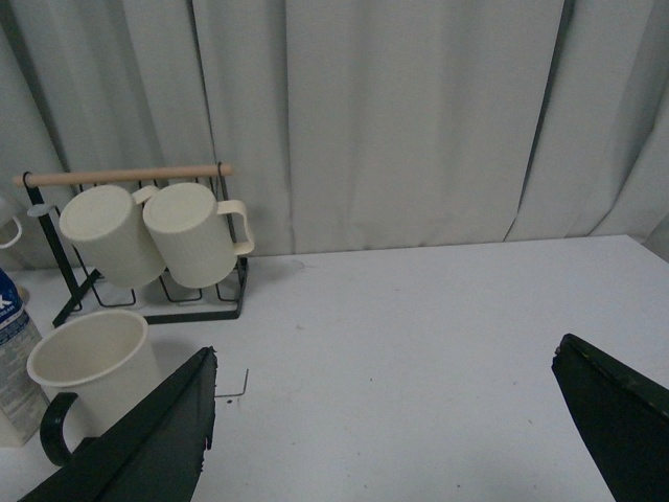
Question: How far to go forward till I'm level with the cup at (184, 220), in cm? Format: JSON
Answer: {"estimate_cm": 30.7}

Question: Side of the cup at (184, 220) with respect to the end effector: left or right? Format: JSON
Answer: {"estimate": "left"}

